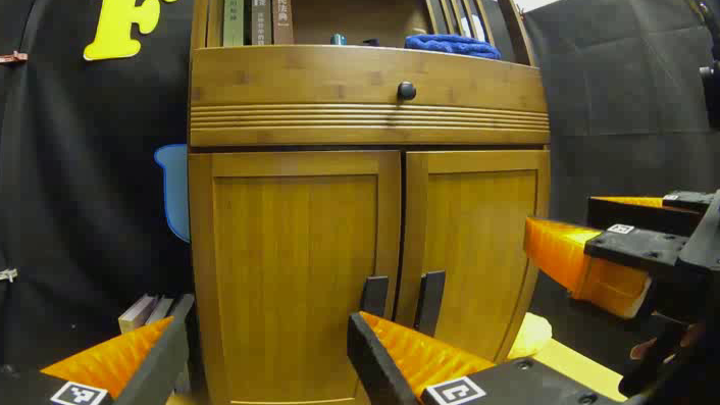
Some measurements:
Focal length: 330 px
[request] How far away from the viewer does the point at (x=181, y=76) sit? Report lengths in cm. Just the number.
[reply] 67.9
[request] Between the point at (x=79, y=117) and the point at (x=203, y=317), which is further from where the shot was taken?
[reply] point at (x=79, y=117)
[request] Please report the distance between the lens and the closed shoe cabinet at pixel (x=368, y=221). Report lengths in cm. Just the number.
[reply] 43.0
